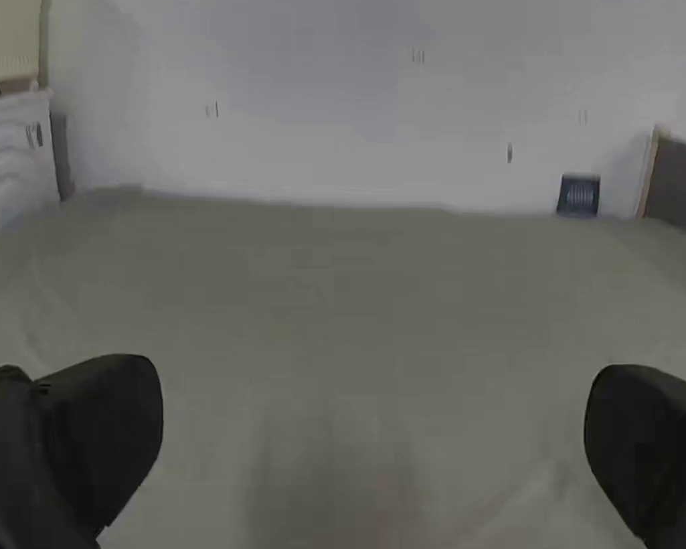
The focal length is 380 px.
Pixel (302, 131) sits 113 cm from the camera.
In this image, the depth of pixel (555, 232) is roughly 102 cm.
Ranking pixel (254, 199) and pixel (328, 428) by depth, the farther comes out as pixel (254, 199).
The depth of pixel (452, 485) is 37 cm.
Seen from the camera, pixel (132, 198) lies at a depth of 112 cm.
In camera coordinates, pixel (670, 312) has a depth of 59 cm.
